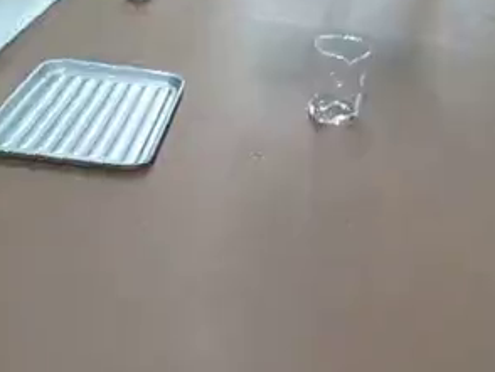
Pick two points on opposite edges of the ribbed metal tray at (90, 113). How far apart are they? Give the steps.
Actual span ~ 19.9 cm
Edges: (3, 103), (169, 123)
Apparent span = sqrt((169 - 3)**2 + (123 - 103)**2) = 167 px
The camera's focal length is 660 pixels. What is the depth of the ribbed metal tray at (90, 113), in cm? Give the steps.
Depth = focal length * actual span / apparent span = 660 * 19.9 / 167 = 78.6 cm
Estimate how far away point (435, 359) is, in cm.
55.5
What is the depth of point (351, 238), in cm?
67.7
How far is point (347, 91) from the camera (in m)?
0.959
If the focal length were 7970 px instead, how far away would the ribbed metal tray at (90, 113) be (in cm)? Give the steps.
Depth = focal length * actual span / apparent span = 7970 * 19.9 / 167 = 949.7 cm
